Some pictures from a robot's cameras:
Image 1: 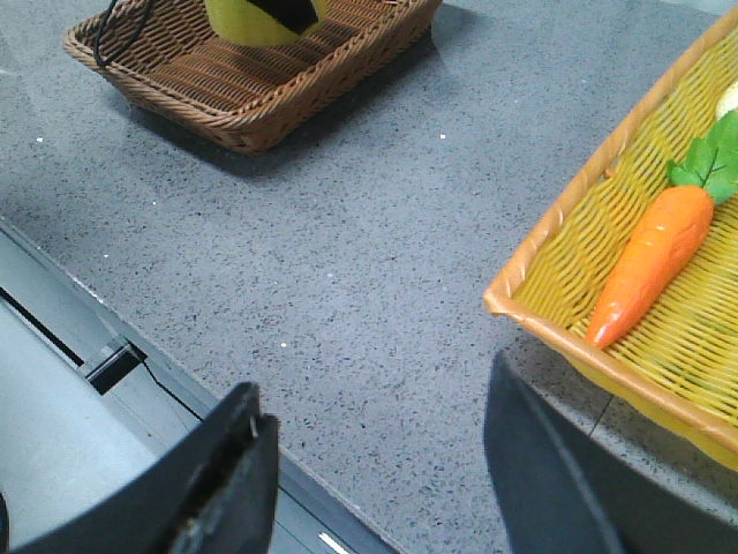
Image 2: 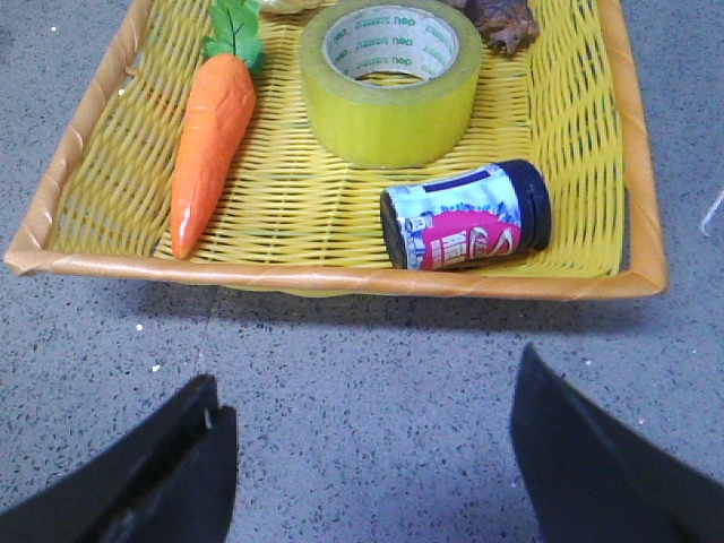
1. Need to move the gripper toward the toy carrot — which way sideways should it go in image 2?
left
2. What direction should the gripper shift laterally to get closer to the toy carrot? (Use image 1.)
right
